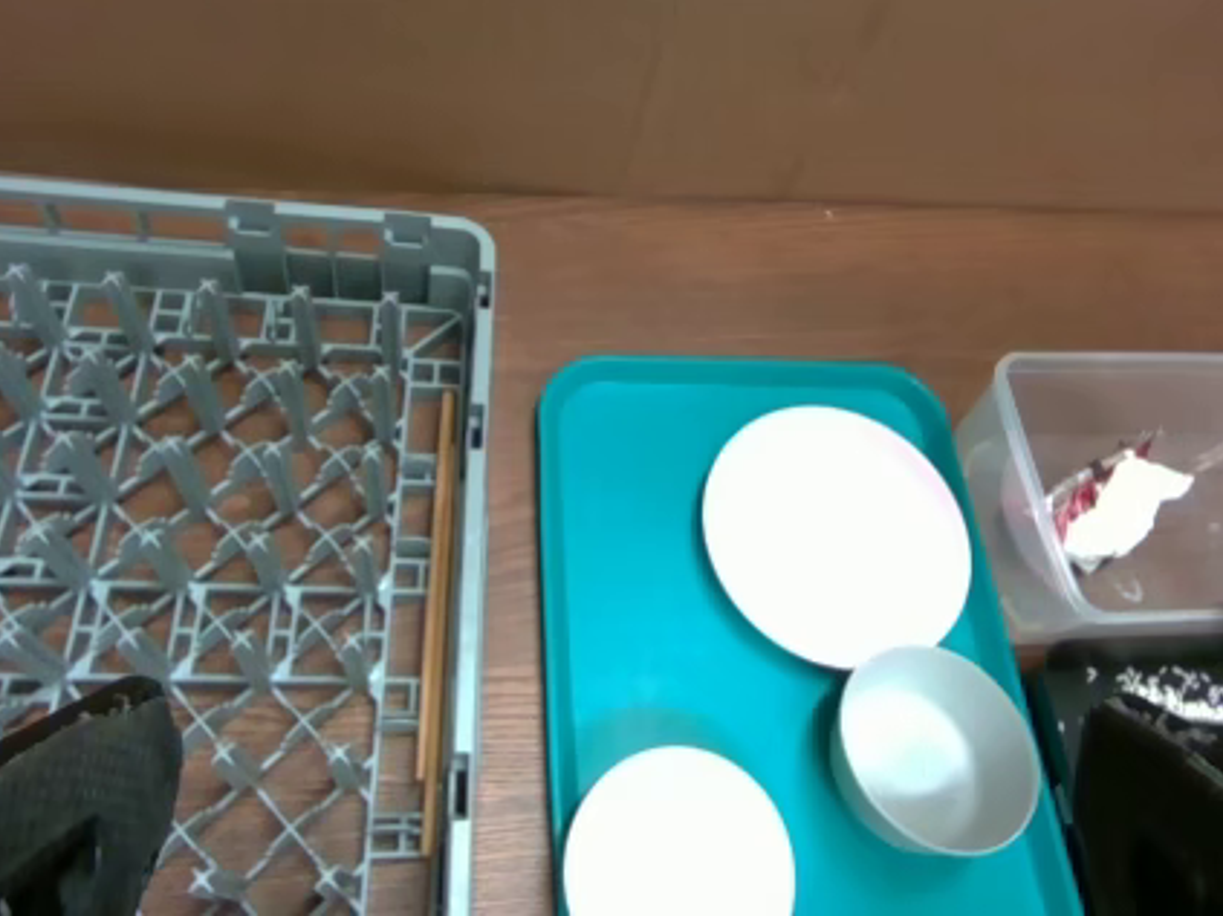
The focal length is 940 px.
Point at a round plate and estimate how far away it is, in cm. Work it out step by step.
Location: (837, 527)
Edge pixels: (799, 408), (871, 655)
Span in the image = √((871 - 799)² + (655 - 408)²) = 257 px
Real span ≈ 17.1 cm
Depth = focal length · real span / span in the image = 940 · 17.1 / 257 = 62.5 cm
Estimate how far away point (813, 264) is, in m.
0.766
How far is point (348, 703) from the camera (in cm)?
52.3
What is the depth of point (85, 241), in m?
0.582
